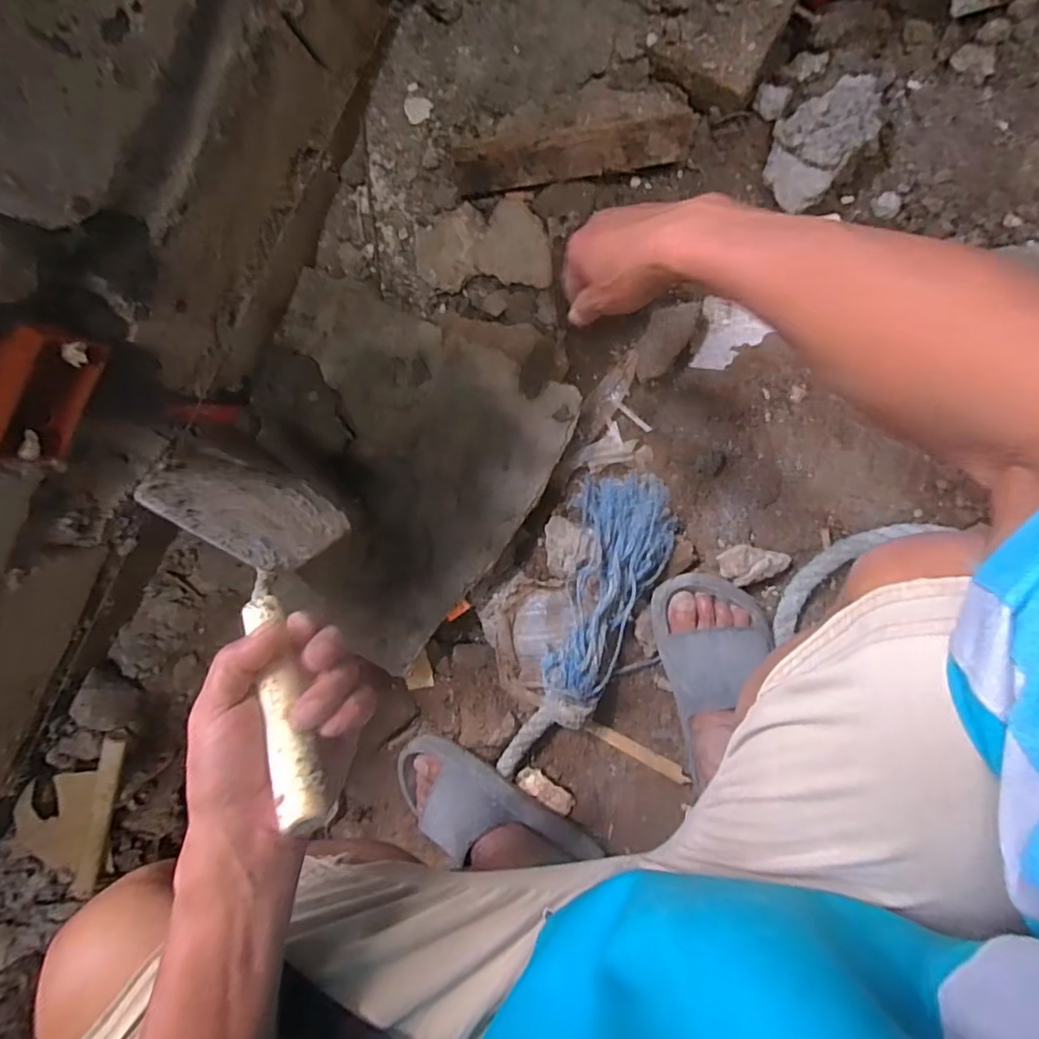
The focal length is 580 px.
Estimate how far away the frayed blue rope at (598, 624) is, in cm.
65.4
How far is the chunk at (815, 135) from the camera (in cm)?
55.8
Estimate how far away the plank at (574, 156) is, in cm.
57.5
